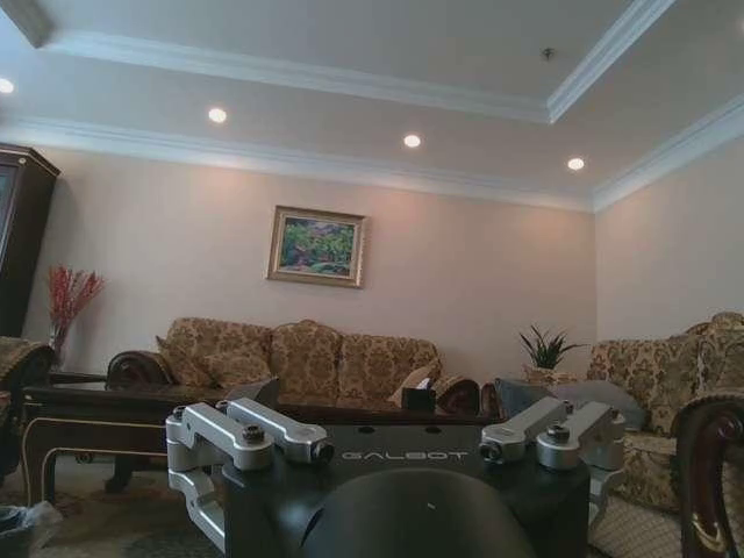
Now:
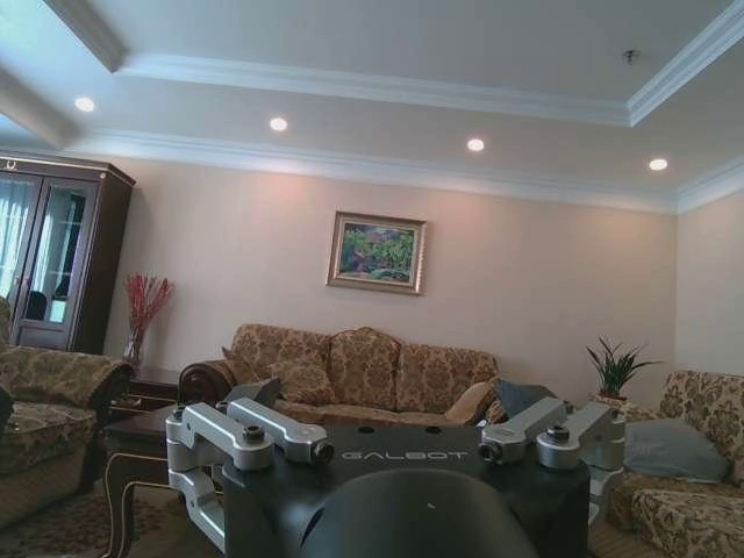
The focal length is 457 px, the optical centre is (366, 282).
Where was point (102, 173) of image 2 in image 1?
[22, 158]
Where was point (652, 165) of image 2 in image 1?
[571, 164]
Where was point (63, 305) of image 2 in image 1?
out of view
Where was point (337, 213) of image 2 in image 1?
[277, 207]
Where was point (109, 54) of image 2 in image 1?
[34, 28]
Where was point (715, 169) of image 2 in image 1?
[623, 169]
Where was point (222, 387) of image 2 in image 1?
[156, 375]
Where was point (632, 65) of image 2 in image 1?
[550, 63]
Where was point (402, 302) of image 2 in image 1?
[343, 295]
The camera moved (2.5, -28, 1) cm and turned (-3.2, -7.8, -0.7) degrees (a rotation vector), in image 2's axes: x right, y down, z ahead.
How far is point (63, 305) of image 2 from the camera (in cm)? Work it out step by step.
Same point in image 1: out of view, so can't triangulate
Depth ≈ 353.8 cm
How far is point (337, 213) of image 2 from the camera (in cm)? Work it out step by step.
Same point in image 1: (277, 207)
Lens distortion: small
Corrected for the turn = (277, 207) rotated by (3.2, 7.8, 0.7) degrees = (341, 181)
Parallax in y = 181 − 213 = -32 px
Pixels from centre = 181 − 282 = -101 px
Depth = (focal length × move down − pixels from centre × move ahead) ÷ parallax = (457 × (-28) − (-101) × 1) ÷ (-32) = (-12796 − (-101)) ÷ (-32) = -12695 ÷ (-32) = 396.7 cm
